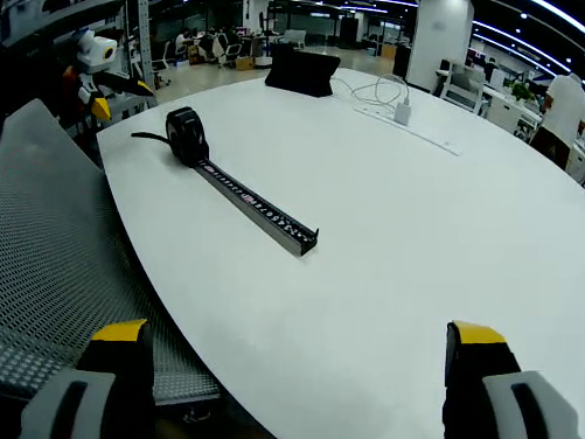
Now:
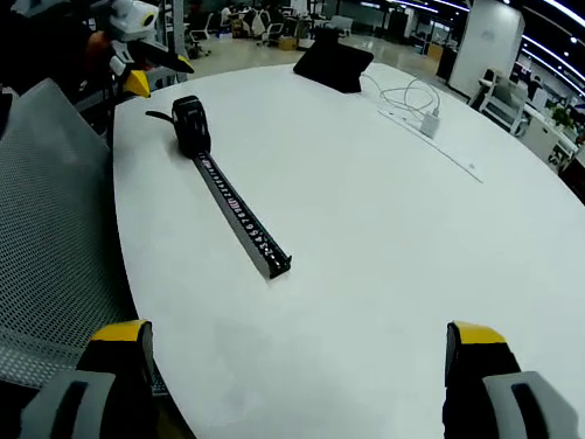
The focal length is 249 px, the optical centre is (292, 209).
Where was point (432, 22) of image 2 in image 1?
[382, 23]
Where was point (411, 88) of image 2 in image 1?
[380, 83]
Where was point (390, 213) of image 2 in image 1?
[388, 188]
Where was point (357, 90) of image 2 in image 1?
[329, 93]
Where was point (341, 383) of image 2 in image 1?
[393, 337]
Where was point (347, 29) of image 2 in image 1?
[301, 42]
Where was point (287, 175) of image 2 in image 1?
[288, 169]
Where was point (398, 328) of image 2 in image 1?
[425, 280]
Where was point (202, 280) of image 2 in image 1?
[233, 271]
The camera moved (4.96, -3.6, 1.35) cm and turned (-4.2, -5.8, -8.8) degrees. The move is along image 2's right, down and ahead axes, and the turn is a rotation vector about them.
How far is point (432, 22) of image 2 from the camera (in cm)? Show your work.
Same point in image 1: (382, 23)
Lens distortion: too large to triangulate
Estimated depth ≈ 385.4 cm
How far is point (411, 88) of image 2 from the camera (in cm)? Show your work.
Same point in image 1: (380, 83)
Lens distortion: too large to triangulate
Estimated depth ≈ 78.1 cm
